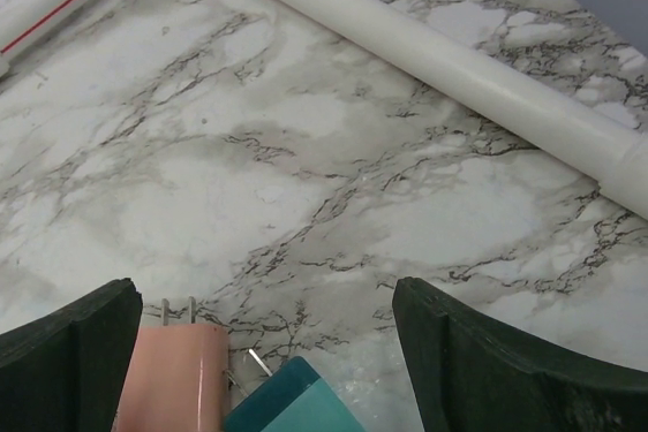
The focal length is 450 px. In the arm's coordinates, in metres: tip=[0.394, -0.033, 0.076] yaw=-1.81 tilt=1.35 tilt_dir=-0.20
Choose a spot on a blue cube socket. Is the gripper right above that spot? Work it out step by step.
Blue cube socket: at (293, 430)
Where the gripper would land: (290, 337)
Error right in the picture ≈ 0.004 m
Error up in the picture ≈ -0.040 m
Picture right, in the arm's axes = (cos(yaw), sin(yaw)) = (cos(-1.81), sin(-1.81)) = (-0.237, -0.972)
Picture up, in the arm's axes = (-sin(yaw), cos(yaw)) = (0.972, -0.237)
Move = error right × picture right + error up × picture up = 0.004 × (-0.237, -0.972) + (-0.040) × (0.972, -0.237) = (-0.040, 0.006) m
Goal = tip + move = (0.394, -0.033) + (-0.040, 0.006) = (0.354, -0.027) m
Distance to move = √((-0.040)² + 0.006²) = 0.040 m
Lined up (within 0.02 m)? 0.040 ≥ 0.02, so no
